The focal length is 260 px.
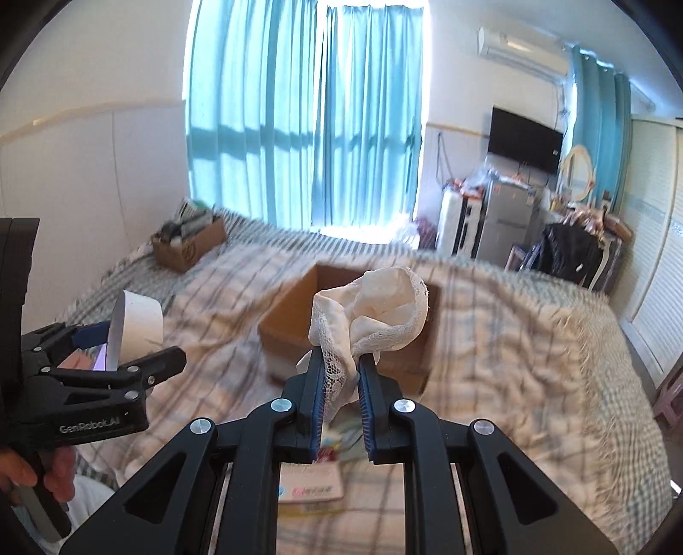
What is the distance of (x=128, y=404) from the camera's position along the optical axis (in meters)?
0.079

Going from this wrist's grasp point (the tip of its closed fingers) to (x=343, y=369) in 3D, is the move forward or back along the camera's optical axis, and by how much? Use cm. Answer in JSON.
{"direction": "back", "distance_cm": 2.2}

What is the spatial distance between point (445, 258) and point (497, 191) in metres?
1.468

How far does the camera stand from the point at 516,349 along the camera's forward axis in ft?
1.293

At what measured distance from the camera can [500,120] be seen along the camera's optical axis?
5.079 ft

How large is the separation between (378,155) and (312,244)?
5.981 feet

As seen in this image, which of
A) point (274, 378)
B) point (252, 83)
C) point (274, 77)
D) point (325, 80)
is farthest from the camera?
point (325, 80)

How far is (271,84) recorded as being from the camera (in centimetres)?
121.9

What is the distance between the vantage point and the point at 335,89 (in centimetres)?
190.6

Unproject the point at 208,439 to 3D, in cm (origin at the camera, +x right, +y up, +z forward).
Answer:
(-3.7, -4.3, 5.8)

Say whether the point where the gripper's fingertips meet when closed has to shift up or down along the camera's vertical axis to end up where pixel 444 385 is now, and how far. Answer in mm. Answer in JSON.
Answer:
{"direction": "down", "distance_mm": 116}

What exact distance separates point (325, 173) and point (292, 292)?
7.199 ft

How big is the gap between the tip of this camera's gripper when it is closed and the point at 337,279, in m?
0.333

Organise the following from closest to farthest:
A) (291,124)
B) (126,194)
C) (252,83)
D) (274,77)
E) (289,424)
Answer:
(289,424) → (126,194) → (252,83) → (274,77) → (291,124)

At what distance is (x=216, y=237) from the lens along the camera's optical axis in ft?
2.433

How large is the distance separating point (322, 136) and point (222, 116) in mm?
1341

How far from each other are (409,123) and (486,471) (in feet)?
8.234

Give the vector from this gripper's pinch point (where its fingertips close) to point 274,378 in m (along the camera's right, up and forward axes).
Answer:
(-0.099, -0.099, 0.237)

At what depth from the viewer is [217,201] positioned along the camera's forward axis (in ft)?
3.747

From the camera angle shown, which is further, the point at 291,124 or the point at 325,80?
the point at 325,80

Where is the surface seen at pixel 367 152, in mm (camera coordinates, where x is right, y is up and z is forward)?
(243, 1226, 2177)

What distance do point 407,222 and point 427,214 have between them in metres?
0.559

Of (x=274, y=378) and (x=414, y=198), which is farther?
(x=414, y=198)

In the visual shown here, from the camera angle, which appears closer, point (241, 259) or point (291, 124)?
point (241, 259)

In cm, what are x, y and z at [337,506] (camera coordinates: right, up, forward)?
(-0.3, -21.2, 18.9)

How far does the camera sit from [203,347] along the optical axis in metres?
0.408

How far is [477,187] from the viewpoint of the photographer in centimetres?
178.5
